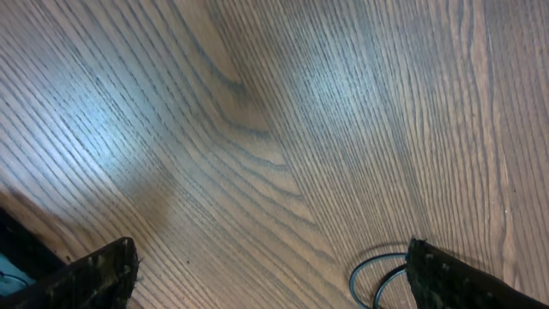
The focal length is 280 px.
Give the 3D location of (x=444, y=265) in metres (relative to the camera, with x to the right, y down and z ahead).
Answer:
(0.046, 0.030, 0.075)

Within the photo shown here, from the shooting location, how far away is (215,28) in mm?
171

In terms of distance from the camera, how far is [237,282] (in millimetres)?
259

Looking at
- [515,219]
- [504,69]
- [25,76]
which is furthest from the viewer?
[515,219]

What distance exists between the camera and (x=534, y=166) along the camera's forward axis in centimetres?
23.3

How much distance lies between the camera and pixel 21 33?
164mm

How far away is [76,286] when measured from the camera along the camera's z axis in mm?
67

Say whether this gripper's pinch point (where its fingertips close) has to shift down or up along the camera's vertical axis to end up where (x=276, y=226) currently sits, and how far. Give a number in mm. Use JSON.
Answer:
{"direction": "down", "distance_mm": 26}

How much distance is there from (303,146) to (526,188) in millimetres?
205

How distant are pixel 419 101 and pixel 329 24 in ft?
0.283

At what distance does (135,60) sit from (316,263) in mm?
219

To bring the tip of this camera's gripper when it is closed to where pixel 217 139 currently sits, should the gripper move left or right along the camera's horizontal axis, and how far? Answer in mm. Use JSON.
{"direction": "left", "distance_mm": 41}

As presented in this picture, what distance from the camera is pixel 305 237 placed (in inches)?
9.58

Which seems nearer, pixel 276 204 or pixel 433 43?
pixel 433 43

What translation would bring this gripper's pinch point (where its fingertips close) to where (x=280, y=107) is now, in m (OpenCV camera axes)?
(0.005, -0.067, 0.099)

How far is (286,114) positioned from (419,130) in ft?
0.335

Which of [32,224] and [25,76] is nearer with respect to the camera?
[25,76]

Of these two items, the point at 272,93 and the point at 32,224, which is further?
the point at 32,224

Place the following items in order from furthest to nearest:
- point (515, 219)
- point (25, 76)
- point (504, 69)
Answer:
point (515, 219) > point (504, 69) > point (25, 76)

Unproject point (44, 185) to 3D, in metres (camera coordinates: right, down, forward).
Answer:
(-0.171, 0.023, 0.204)

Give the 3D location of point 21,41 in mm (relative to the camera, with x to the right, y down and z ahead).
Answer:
(-152, -68, 165)

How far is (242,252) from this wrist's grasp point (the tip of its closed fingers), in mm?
161

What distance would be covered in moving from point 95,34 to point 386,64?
186 millimetres

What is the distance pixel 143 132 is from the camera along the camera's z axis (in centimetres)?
19.4

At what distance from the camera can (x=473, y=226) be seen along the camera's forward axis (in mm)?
255

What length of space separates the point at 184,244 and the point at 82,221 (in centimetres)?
8.0

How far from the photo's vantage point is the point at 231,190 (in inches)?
8.59
